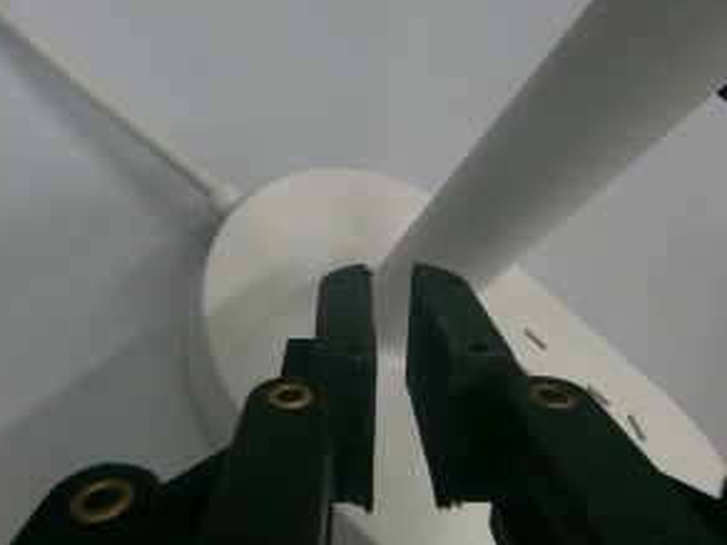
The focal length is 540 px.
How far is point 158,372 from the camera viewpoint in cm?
13.8

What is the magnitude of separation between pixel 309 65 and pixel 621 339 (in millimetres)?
175

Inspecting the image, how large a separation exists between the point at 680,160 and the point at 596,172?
1.041ft

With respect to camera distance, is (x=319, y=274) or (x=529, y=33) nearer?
(x=319, y=274)

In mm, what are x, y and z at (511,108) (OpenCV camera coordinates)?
(22, -24, 80)

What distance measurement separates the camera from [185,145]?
182mm

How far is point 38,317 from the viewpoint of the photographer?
13.2cm

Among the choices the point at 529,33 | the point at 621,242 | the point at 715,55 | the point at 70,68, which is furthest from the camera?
the point at 529,33

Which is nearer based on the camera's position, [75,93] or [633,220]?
[75,93]

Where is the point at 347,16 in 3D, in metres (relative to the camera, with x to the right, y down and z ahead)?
(-0.008, -0.128, 0.269)

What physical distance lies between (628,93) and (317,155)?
14.8 centimetres

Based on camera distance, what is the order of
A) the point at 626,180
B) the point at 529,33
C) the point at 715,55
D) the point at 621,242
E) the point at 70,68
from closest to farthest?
the point at 715,55, the point at 70,68, the point at 621,242, the point at 626,180, the point at 529,33

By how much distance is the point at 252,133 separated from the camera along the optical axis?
0.199 metres

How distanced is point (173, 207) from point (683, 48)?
0.138 m

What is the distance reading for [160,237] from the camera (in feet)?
0.521

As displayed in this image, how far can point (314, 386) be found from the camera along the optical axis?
71 millimetres

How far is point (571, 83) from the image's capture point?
7.3 centimetres

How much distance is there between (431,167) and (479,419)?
17.2 centimetres

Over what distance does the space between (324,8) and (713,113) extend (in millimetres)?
315

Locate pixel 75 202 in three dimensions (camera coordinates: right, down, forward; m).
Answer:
(-0.084, -0.020, 0.153)

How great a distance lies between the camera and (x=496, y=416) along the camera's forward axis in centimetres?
7.4

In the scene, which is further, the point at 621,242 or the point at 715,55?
the point at 621,242

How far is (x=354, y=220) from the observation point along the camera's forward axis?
6.06 inches
